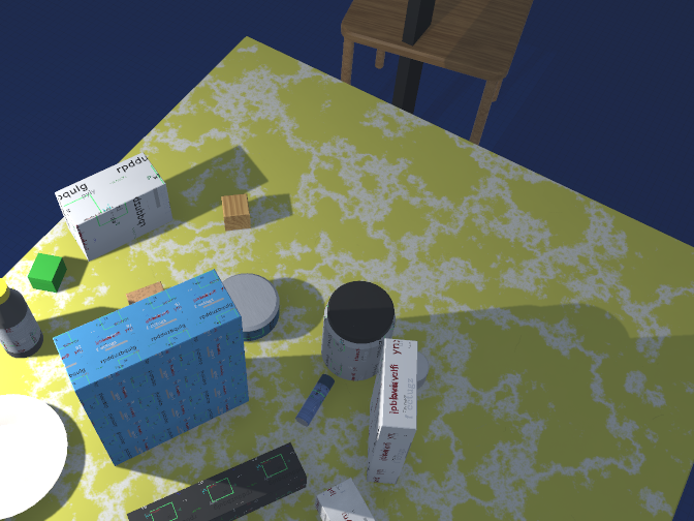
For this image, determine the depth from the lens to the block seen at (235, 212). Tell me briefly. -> Depth: 42.5 inches.
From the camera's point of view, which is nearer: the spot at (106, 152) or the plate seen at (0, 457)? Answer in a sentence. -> It's the plate seen at (0, 457).
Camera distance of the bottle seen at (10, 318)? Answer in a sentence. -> It's about 35.7 inches away.
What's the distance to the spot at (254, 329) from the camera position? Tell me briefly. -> About 38.9 inches from the camera.
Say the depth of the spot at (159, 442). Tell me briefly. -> 36.6 inches, roughly.
